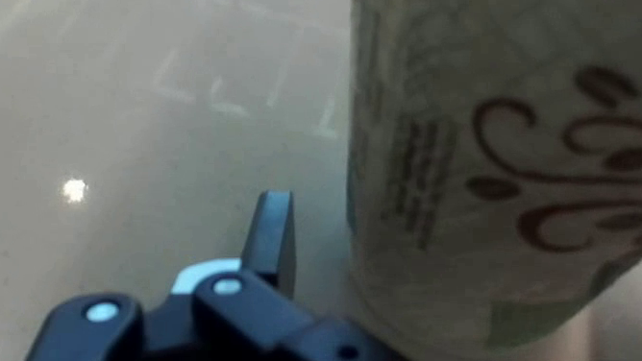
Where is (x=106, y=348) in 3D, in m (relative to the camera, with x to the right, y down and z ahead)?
(-0.030, 0.023, 0.102)

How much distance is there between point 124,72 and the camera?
20.6cm

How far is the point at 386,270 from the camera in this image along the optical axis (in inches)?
5.70

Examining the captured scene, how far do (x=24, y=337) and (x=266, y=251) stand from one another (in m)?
0.064

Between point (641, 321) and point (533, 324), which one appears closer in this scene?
point (533, 324)

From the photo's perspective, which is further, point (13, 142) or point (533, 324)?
point (13, 142)

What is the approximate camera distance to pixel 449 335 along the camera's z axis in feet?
0.502

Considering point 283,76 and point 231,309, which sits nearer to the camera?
point 231,309

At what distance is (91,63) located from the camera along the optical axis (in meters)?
0.207

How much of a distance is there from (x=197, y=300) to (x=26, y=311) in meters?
0.066

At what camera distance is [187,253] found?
0.173 metres

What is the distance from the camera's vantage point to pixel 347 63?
21.6cm

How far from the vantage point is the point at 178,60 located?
21.0cm

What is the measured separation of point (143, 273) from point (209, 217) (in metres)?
0.021

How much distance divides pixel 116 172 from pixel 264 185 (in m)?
0.038

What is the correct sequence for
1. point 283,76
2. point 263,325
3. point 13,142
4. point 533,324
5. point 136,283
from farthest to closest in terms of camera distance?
point 283,76, point 13,142, point 136,283, point 533,324, point 263,325

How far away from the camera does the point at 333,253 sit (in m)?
0.176

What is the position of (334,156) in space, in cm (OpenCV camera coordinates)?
(0.4, -0.7, 19.4)

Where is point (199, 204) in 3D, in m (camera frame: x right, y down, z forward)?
(-0.031, 0.006, 0.182)

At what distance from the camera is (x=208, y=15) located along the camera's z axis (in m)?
0.224

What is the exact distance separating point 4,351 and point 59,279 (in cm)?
1.9

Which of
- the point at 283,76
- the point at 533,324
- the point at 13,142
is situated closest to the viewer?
the point at 533,324
